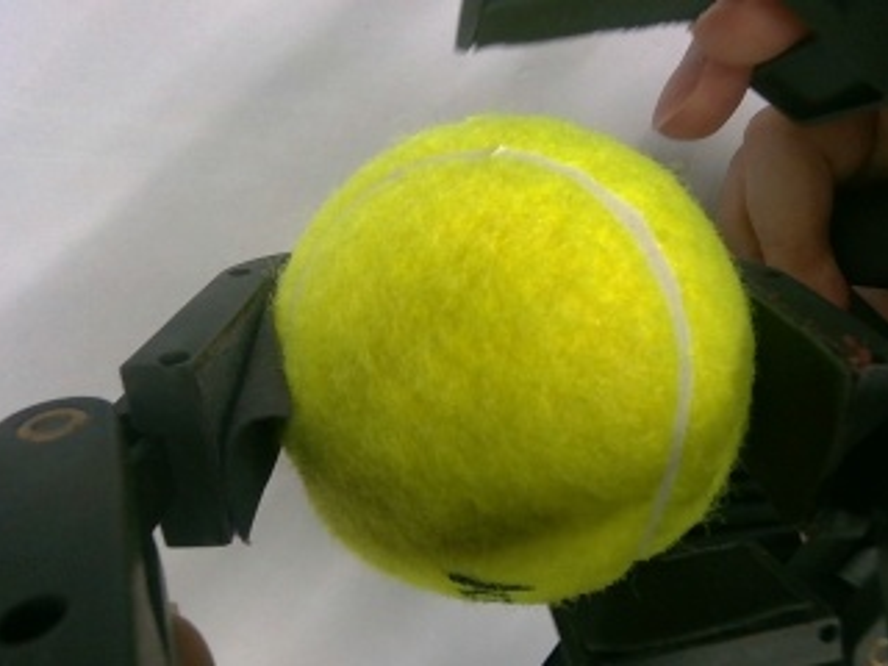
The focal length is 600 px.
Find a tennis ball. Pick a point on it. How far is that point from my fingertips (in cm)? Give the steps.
Where the fingertips would meet: pixel (498, 307), depth ≈ 10.8 cm
Tennis ball: pixel (514, 334), depth ≈ 5.8 cm
Ahead = object depth − fingertip depth = 5.8 − 10.8 = -5.0 cm
Right of the fingertips ≈ -0.1 cm
Down from the fingertips ≈ 0.5 cm
Straight-line distance = √(ahead² + right² + down²) = √((-5.0)² + (-0.1)² + 0.5²) = 5.0 cm
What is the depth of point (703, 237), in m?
0.067
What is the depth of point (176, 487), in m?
0.070
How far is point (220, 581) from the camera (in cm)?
15.6
